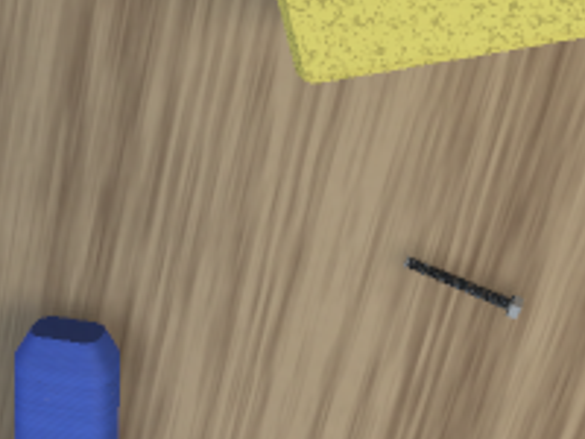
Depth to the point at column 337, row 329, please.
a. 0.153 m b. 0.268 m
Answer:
b.
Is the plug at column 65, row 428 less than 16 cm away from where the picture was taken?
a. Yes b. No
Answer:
b.
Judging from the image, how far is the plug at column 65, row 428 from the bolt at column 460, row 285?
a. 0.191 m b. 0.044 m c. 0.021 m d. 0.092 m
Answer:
d.
